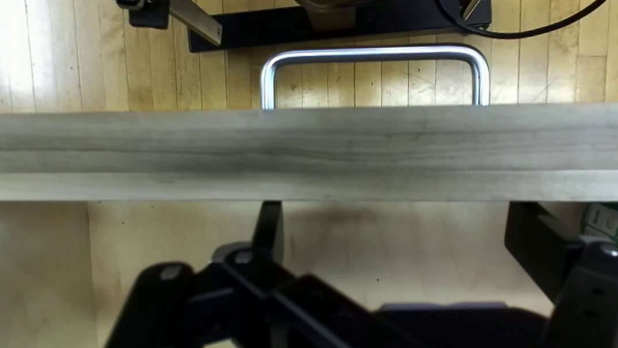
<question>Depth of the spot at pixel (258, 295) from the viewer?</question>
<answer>0.099 m.</answer>
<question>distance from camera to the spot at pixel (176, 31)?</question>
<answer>0.935 m.</answer>
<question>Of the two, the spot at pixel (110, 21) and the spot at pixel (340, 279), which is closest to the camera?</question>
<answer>The spot at pixel (340, 279).</answer>
